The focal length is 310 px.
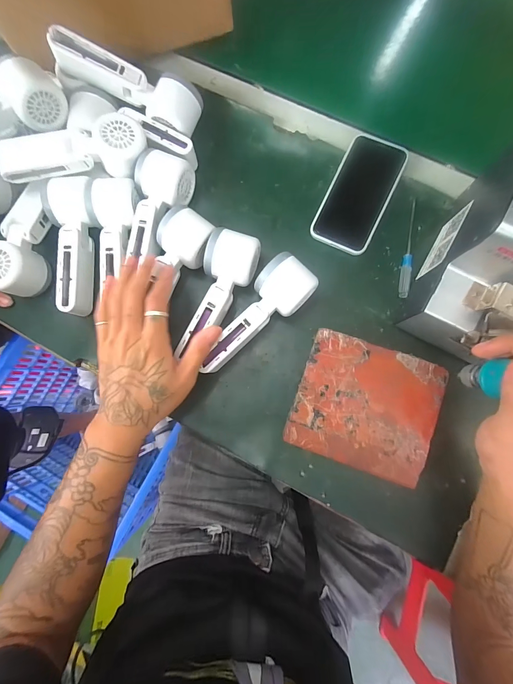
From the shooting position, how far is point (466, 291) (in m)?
0.299

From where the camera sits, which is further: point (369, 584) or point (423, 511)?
point (369, 584)

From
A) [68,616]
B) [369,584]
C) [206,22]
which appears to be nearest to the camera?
[68,616]

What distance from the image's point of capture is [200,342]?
0.311 metres

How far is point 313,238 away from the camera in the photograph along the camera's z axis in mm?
392

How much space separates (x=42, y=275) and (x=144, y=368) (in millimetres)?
216

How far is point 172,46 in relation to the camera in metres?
0.419

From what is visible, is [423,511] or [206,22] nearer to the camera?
[423,511]

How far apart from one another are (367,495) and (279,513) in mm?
196

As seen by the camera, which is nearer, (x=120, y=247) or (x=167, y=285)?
(x=167, y=285)

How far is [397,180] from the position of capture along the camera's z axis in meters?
0.386

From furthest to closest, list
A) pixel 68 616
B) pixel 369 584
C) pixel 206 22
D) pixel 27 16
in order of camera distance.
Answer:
pixel 369 584, pixel 206 22, pixel 27 16, pixel 68 616

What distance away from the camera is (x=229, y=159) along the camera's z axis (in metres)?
0.415

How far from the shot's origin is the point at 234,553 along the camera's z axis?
1.435 ft

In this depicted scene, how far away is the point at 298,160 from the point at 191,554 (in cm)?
56.6

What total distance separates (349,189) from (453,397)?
28.0 centimetres

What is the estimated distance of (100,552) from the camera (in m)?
0.313

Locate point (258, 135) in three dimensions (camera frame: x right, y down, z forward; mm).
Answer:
(2, -275, 413)

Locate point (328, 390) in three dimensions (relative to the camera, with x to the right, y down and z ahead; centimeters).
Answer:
(7.7, 5.2, 33.3)

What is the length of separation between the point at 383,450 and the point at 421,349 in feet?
0.434

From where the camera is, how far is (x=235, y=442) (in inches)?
14.53

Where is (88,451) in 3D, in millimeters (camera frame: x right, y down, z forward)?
(-165, 108, 304)

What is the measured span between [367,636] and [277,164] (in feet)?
4.561
